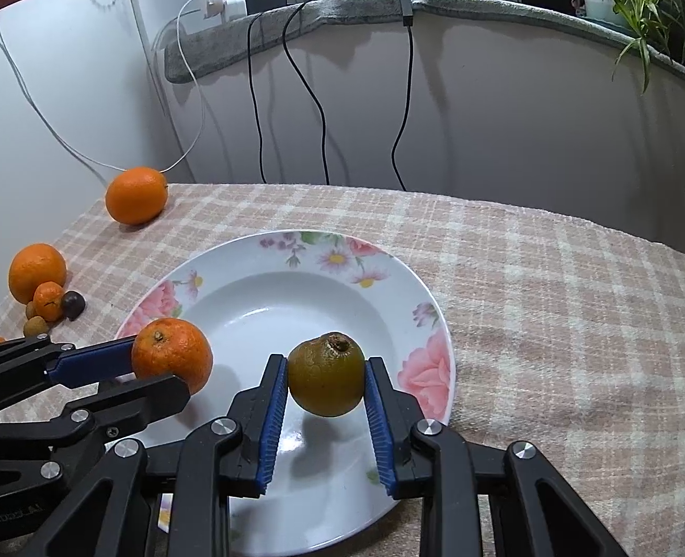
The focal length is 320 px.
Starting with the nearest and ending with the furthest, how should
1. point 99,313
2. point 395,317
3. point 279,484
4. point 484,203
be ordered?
point 279,484 → point 395,317 → point 99,313 → point 484,203

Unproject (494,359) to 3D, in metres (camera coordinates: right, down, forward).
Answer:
(0.084, 0.043, 0.158)

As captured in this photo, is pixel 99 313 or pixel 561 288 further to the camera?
pixel 99 313

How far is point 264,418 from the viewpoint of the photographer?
81 mm

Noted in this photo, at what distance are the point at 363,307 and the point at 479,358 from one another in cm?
7.0

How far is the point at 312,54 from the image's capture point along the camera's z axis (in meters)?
0.36

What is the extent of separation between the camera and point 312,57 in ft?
1.21

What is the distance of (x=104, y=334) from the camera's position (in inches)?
7.82

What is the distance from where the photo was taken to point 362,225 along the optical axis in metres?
0.25

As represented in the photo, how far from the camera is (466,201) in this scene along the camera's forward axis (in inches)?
10.49

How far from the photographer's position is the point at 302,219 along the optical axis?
0.27 m

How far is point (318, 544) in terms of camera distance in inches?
3.12

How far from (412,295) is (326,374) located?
6.7cm

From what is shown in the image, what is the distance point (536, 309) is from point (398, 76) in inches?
13.18

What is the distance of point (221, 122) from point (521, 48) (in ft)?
1.56

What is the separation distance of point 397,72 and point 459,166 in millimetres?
157

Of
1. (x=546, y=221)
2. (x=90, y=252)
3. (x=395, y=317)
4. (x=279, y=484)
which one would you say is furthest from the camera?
(x=90, y=252)

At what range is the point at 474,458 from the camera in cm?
7.0

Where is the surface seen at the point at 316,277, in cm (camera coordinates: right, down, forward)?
(-1.5, -0.1, 19.0)

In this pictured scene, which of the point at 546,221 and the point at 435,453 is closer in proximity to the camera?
the point at 435,453

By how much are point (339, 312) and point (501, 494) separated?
0.13 metres

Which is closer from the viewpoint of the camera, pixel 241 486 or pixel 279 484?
pixel 241 486

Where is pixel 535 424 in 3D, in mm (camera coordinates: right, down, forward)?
(97, 71, 128)
